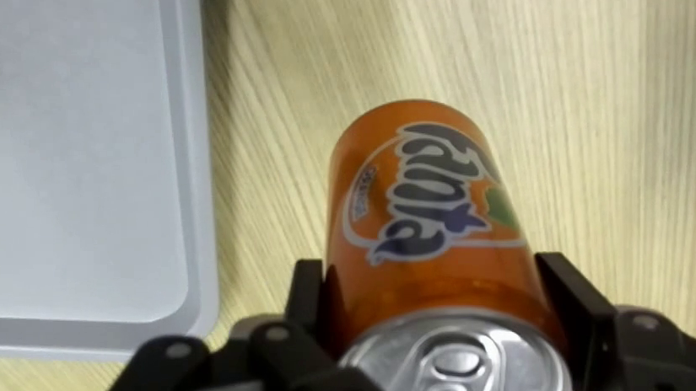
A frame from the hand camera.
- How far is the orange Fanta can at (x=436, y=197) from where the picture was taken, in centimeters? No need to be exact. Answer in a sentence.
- The depth of the orange Fanta can at (x=436, y=197) is 15 cm.
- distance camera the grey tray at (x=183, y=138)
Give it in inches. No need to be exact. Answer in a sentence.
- Looking through the camera, the grey tray at (x=183, y=138) is about 11 in away.
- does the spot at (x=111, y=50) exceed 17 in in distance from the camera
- no
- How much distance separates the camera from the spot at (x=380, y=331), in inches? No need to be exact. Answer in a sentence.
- Relative to the camera, the spot at (x=380, y=331) sits at a depth of 5 in.
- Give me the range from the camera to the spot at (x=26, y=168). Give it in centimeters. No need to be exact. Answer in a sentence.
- The range from the camera to the spot at (x=26, y=168) is 30 cm.
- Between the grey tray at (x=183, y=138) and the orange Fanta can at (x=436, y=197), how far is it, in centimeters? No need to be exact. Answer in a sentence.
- The segment joining the orange Fanta can at (x=436, y=197) and the grey tray at (x=183, y=138) has a length of 17 cm.
